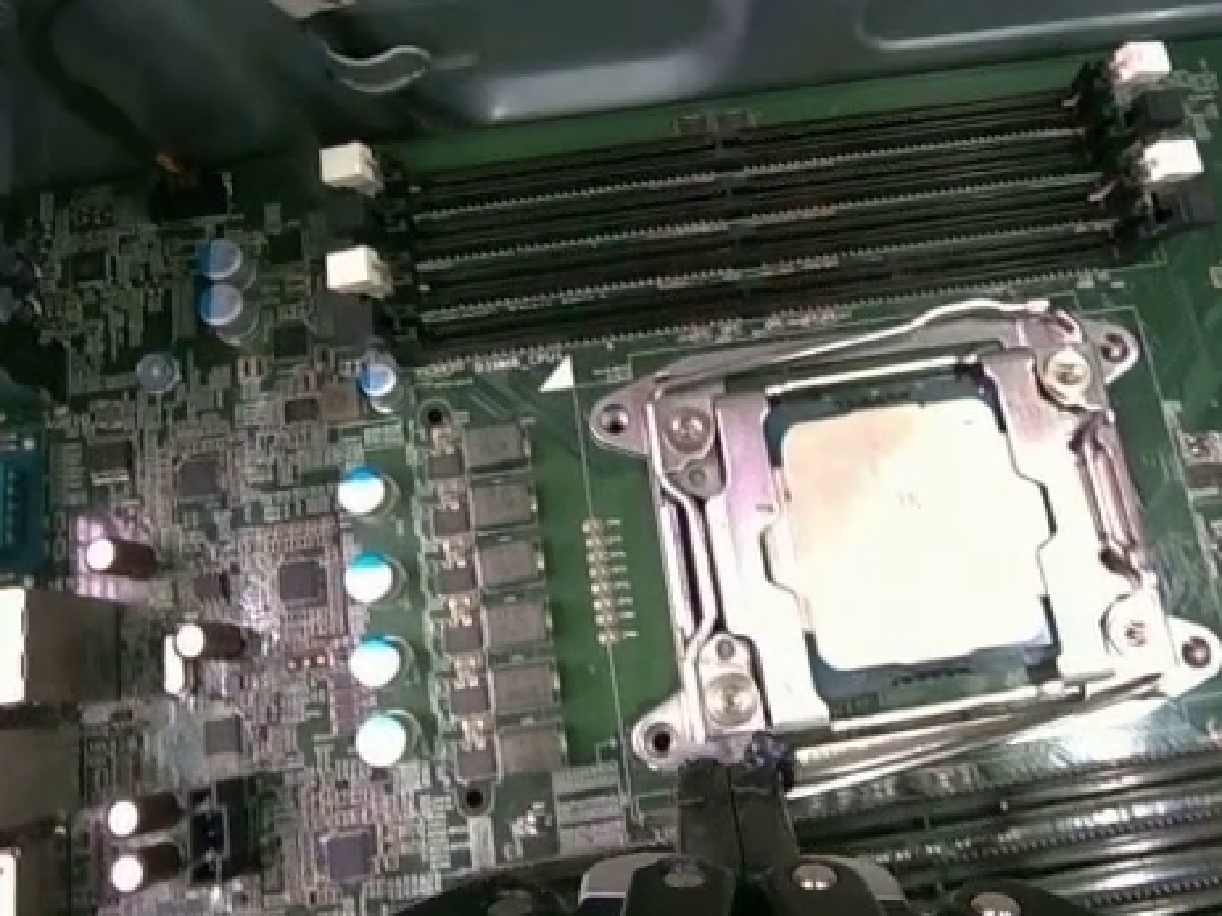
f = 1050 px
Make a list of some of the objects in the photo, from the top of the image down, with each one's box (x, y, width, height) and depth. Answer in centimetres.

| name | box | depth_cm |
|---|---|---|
| black RAM slot | [409, 95, 665, 114] | 20.2 |
| black RAM slot | [417, 185, 673, 119] | 20.1 |
| black RAM slot | [393, 227, 726, 135] | 19.6 |
| cylindrical capacitor | [195, 238, 61, 52] | 19.1 |
| cylindrical capacitor | [198, 282, 63, 64] | 18.9 |
| cylindrical capacitor | [356, 348, 48, 66] | 18.6 |
| cylindrical capacitor | [335, 467, 61, 50] | 18.0 |
| cylindrical capacitor | [82, 536, 76, 42] | 17.3 |
| cylindrical capacitor | [343, 552, 58, 53] | 17.6 |
| cylindrical capacitor | [172, 620, 79, 43] | 17.0 |
| cylindrical capacitor | [348, 636, 64, 53] | 17.3 |
| cylindrical capacitor | [354, 710, 66, 58] | 17.0 |
| cylindrical capacitor | [106, 792, 79, 47] | 16.6 |
| cylindrical capacitor | [108, 842, 79, 53] | 16.0 |

